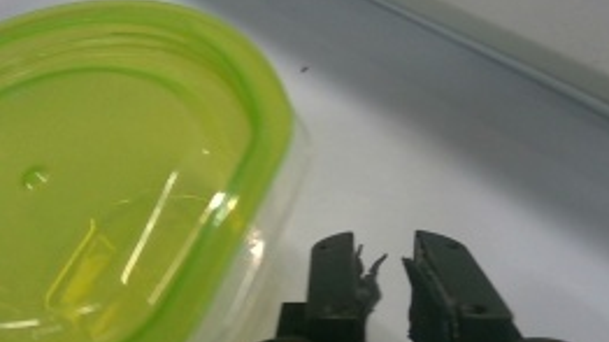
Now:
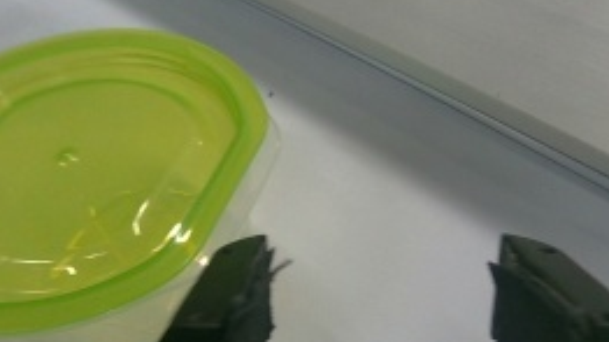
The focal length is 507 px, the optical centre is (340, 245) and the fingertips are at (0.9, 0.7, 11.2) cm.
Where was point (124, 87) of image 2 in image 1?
[111, 77]
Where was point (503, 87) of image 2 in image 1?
[602, 51]
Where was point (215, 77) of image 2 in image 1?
[221, 59]
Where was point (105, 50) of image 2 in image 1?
[87, 30]
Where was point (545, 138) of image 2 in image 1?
out of view
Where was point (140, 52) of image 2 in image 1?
[130, 29]
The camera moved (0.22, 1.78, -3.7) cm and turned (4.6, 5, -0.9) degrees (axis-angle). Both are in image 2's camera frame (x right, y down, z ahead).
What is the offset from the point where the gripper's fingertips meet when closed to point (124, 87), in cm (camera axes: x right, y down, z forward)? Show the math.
In image 1: (111, 77)
Lens distortion: small
Without the rotation = (111, 77) rotated by (-4.6, -5, 0.9) degrees = (64, 111)
Disparity in x = 64 − 124 = -60 px
Pixels from centre = 64 − 340 = -276 px
Depth = (focal length × move right − pixels from centre × move ahead) / disparity = (507 × 0.22 − (-276) × (-3.7)) / (-60) = (111.54 − 1021.2) / (-60) = -909.66 / (-60) = 15.2 cm
Right of the camera = (x − centre x) × depth / focal length = (124 − 340) × 15.2 / 507 = -6.5 cm
Down from the camera = (y − centre y) × depth / focal length = (87 − 245) × 15.2 / 507 = -4.7 cm
From the fingertips = (right, down, depth) − fingertips = (-6.5, -4.7, 15.2) − (0.9, 0.7, 11.2) = (-7.4, -5.4, 4.0) cm
Would closing now pinch that exact spot? no
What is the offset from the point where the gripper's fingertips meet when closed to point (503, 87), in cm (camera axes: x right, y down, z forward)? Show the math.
In image 1: (602, 51)
Lens distortion: small
Without the rotation = (602, 51) rotated by (-4.6, -5, 0.9) degrees = (545, 106)
Disparity in x = 545 − 503 = 42 px
Pixels from centre = 545 − 340 = 205 px
Depth = (focal length × move right − pixels from centre × move ahead) / disparity = (507 × 0.22 − 205 × (-3.7)) / 42 = (111.54 − (-758.5)) / 42 = 870.04 / 42 = 20.7 cm
Right of the camera = (x − centre x) × depth / focal length = (503 − 340) × 20.7 / 507 = 6.7 cm
Down from the camera = (y − centre y) × depth / focal length = (87 − 245) × 20.7 / 507 = -6.5 cm
From the fingertips = (right, down, depth) − fingertips = (6.7, -6.5, 20.7) − (0.9, 0.7, 11.2) = (5.8, -7.2, 9.5) cm
Would closing now pinch that exact spot? no
